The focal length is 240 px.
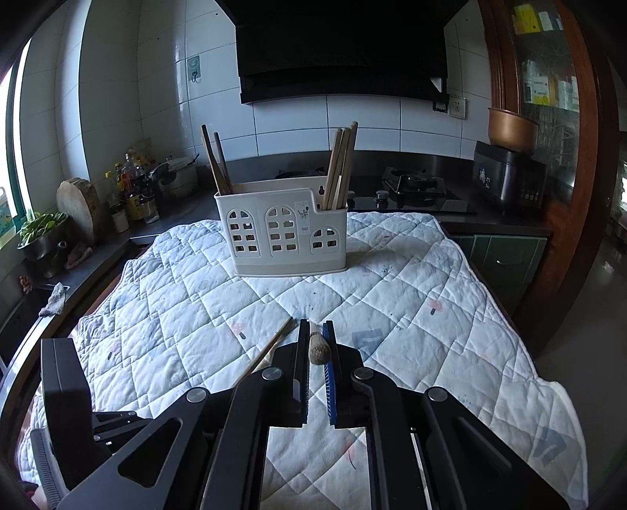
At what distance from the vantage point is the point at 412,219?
54.4 cm

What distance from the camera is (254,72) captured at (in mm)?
729

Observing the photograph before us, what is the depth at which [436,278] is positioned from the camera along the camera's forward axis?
14.00 inches

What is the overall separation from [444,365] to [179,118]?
4.446 ft

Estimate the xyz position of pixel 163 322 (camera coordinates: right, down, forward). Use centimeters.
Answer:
(-22.7, 8.4, 31.0)

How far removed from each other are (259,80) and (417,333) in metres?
1.06

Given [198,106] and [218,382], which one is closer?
[218,382]

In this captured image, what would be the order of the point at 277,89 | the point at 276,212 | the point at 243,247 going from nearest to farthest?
the point at 276,212
the point at 243,247
the point at 277,89

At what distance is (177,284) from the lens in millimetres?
389

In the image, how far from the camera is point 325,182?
36.8 centimetres

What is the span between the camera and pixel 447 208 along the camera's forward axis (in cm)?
67.6

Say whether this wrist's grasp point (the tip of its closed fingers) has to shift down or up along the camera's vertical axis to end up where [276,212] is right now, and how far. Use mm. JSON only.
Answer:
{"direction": "up", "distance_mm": 113}

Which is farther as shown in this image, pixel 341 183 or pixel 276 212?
pixel 276 212

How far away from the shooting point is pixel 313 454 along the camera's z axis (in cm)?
16.6

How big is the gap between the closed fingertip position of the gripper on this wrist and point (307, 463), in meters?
0.14

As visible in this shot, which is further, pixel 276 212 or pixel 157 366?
pixel 276 212

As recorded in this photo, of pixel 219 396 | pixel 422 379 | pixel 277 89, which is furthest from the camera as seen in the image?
pixel 277 89

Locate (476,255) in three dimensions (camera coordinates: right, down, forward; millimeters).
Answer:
(524, -36, 640)

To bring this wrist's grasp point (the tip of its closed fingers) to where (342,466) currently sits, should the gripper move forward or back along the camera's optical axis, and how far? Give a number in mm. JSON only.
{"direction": "forward", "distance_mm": 25}

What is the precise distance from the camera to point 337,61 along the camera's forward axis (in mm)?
693

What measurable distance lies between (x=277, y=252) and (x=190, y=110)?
1051mm

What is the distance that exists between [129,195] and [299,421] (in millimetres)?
1031

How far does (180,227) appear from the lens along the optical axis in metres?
0.61

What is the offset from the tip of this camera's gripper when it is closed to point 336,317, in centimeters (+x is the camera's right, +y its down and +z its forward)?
(3.0, 2.9, 18.1)

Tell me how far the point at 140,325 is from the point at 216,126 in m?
1.00

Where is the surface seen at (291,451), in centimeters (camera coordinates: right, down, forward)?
(-1.9, 16.4, 16.9)

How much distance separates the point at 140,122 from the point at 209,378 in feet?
4.51
